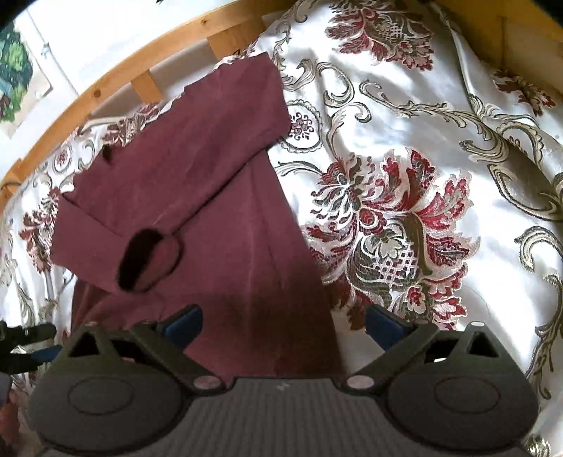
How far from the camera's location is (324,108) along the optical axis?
267 mm

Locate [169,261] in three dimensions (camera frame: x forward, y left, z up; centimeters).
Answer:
(23.7, 11.2, -1.7)

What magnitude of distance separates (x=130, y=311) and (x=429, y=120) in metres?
0.354

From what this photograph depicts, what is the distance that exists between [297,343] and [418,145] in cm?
18.2

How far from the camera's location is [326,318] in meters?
0.181

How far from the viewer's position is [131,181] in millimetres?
345

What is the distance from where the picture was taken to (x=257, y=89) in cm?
29.3

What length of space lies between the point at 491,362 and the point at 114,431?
0.093 m

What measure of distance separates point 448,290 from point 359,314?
0.216ft

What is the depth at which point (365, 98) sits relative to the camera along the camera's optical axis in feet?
0.784

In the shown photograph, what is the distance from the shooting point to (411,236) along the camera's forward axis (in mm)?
178

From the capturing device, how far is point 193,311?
115 mm

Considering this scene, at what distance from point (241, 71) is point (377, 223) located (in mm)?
306

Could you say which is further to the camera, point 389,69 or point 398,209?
point 389,69

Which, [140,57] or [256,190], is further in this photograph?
[140,57]

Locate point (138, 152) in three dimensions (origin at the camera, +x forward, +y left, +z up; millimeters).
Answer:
(365, 242, 152)

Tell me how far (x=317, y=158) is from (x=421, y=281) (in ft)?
0.566

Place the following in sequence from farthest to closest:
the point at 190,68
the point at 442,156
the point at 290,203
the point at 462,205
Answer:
the point at 190,68
the point at 290,203
the point at 442,156
the point at 462,205

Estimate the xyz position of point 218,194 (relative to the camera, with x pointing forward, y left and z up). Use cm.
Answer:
(28.2, 7.4, 5.6)

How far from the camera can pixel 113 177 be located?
365 mm

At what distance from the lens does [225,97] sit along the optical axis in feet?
1.033

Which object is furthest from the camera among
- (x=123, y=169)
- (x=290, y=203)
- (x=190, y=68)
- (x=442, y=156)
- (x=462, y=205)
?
(x=190, y=68)
